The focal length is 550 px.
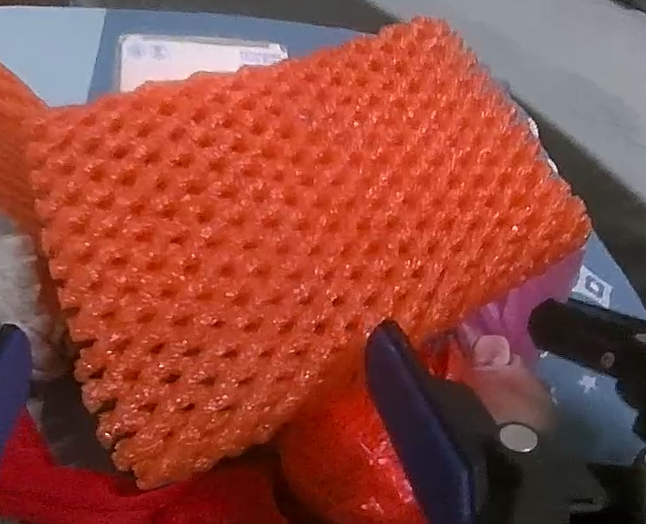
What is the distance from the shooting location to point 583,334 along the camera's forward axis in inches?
6.67

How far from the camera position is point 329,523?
0.426 ft

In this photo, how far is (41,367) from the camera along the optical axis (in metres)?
0.14

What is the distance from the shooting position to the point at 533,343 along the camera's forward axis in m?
0.19

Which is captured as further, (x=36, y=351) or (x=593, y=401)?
(x=593, y=401)

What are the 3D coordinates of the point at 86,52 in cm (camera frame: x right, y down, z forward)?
(-15.2, -13.6, 31.2)

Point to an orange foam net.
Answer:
(270, 238)

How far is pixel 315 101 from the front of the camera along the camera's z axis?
0.471 ft

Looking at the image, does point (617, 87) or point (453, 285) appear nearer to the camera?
point (453, 285)

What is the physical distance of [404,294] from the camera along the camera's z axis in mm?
132

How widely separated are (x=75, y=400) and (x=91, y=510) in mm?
54

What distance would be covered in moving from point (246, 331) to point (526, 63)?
646 millimetres

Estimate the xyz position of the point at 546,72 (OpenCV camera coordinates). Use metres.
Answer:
(0.299, -0.227, 0.632)

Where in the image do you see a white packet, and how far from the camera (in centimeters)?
(199,56), 15.7 centimeters

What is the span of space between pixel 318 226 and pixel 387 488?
2.64 inches

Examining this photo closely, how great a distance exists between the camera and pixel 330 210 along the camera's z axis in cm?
13.4

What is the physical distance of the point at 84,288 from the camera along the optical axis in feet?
0.38

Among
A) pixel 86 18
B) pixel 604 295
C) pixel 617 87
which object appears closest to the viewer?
pixel 604 295

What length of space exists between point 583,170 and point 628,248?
0.10 m
